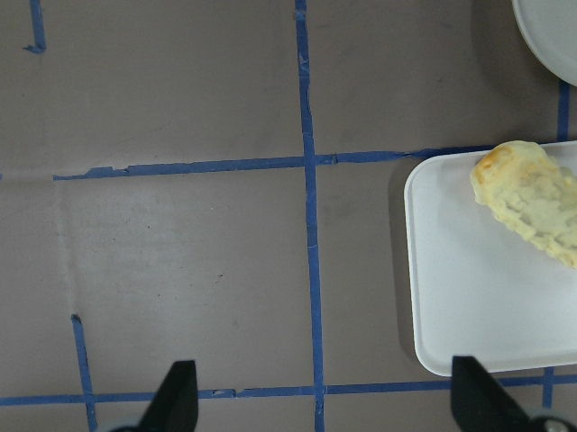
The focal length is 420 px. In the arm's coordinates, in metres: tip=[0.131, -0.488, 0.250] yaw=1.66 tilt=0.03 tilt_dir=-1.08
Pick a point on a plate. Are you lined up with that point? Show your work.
Plate: at (493, 301)
Spot straight below the gripper: (311, 247)
Error right in the picture: about 0.181 m
Error up in the picture: about -0.056 m
Picture right, in the arm's axes = (cos(yaw), sin(yaw)) = (cos(1.66), sin(1.66)) = (-0.089, 0.996)
Picture up, in the arm's axes = (-sin(yaw), cos(yaw)) = (-0.996, -0.089)
Move = error right * picture right + error up * picture up = 0.181 * (-0.089, 0.996) + (-0.056) * (-0.996, -0.089) = (0.040, 0.185) m
Target = tip + move = (0.131, -0.488) + (0.040, 0.185) = (0.171, -0.303) m
Distance to move = sqrt(0.040^2 + 0.185^2) = 0.189 m
Lined up (within 0.02 m)? 0.189 >= 0.02, so no
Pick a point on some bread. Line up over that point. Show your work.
Bread: at (519, 182)
Spot straight below the gripper: (311, 247)
Error right in the picture: about 0.175 m
Error up in the picture: about 0.064 m
Picture right, in the arm's axes = (cos(yaw), sin(yaw)) = (cos(1.66), sin(1.66)) = (-0.089, 0.996)
Picture up, in the arm's axes = (-sin(yaw), cos(yaw)) = (-0.996, -0.089)
Move = error right * picture right + error up * picture up = 0.175 * (-0.089, 0.996) + 0.064 * (-0.996, -0.089) = (-0.079, 0.169) m
Target = tip + move = (0.131, -0.488) + (-0.079, 0.169) = (0.052, -0.319) m
Distance to move = sqrt((-0.079)^2 + 0.169^2) = 0.187 m
Already lined up (within 0.02 m)? 0.187 >= 0.02, so no
